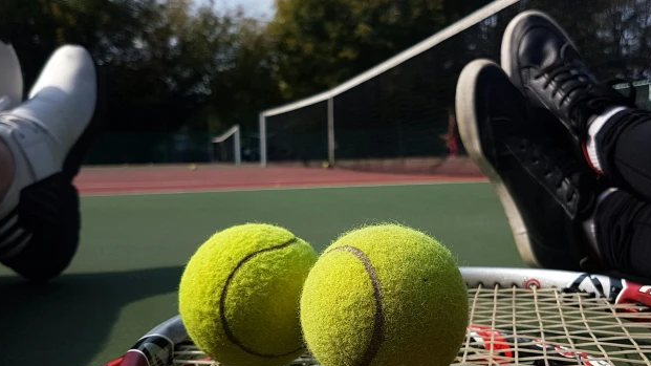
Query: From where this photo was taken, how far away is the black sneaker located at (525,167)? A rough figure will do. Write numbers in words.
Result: one hundred centimetres
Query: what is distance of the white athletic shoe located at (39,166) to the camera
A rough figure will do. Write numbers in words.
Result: ninety-eight centimetres
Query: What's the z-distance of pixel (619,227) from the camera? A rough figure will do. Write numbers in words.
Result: eighty-eight centimetres
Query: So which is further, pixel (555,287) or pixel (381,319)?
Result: pixel (555,287)
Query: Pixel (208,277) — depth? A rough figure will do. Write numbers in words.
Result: sixty-two centimetres
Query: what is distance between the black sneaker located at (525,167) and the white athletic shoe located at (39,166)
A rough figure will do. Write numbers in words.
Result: fifty-three centimetres
